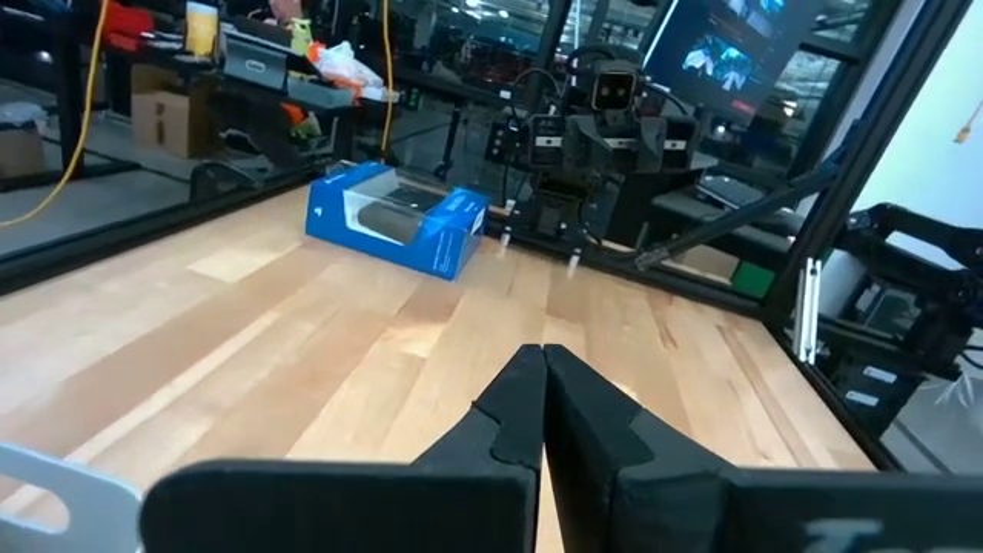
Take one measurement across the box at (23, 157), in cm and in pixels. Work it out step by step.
Physical span ≈ 22.9 cm
Edge pixels: (23, 126), (23, 175)
Apparent span = 175 - 126 = 49 px
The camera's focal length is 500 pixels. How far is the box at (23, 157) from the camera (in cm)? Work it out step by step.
Depth = focal length * physical span / apparent span = 500 * 22.9 / 49 = 233.7 cm
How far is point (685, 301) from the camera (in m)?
0.740
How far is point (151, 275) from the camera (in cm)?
41.6
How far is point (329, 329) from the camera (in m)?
0.420
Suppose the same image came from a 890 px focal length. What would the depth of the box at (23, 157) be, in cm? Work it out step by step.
Depth = focal length * physical span / apparent span = 890 * 22.9 / 49 = 415.9 cm
